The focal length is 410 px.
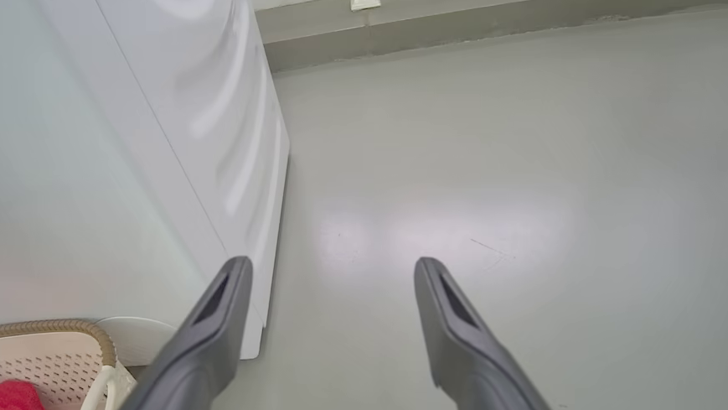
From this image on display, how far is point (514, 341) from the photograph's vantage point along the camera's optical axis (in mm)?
457

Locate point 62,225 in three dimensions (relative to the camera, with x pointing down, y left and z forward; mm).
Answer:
(15, 216, 270)

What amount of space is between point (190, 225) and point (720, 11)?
1.123m

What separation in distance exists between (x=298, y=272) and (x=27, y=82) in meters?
0.399

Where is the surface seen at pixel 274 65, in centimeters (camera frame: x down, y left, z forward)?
(-33.2, 21.5, 95.9)

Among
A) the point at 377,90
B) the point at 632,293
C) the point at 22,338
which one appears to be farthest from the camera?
the point at 377,90

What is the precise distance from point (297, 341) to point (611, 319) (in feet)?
1.123

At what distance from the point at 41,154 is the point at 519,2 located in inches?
37.92

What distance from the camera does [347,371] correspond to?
1.468ft

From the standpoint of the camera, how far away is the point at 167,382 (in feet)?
0.198

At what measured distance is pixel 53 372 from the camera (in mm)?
398

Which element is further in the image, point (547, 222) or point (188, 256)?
point (547, 222)

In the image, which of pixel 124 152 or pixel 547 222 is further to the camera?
pixel 547 222

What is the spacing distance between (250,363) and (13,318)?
0.245 meters

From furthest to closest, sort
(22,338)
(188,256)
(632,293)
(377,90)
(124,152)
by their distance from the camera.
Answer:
(377,90), (632,293), (22,338), (188,256), (124,152)

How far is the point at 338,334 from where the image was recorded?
1.576 feet

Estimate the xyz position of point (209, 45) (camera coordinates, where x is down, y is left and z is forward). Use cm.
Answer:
(-15.5, 14.9, 38.2)

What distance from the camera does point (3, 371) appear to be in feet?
1.283

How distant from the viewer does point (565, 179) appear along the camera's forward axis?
61.8 centimetres

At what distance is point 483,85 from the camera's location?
0.823 meters

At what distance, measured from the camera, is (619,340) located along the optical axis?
0.447 meters

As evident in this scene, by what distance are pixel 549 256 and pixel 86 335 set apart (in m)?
0.517
